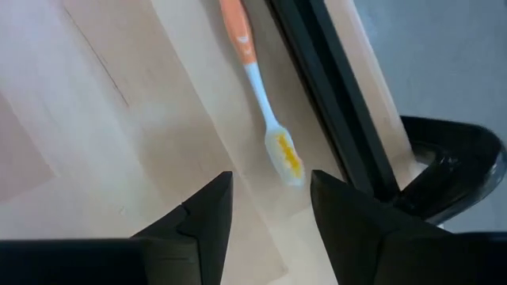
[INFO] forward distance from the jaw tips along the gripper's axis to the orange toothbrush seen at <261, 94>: 4.7 centimeters
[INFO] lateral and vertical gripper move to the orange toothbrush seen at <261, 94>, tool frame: 0.5 centimeters left and 2.9 centimeters up
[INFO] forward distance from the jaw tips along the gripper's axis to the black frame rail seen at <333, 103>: 3.7 centimeters
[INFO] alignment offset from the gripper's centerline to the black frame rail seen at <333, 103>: 3.2 centimeters right and 2.6 centimeters up
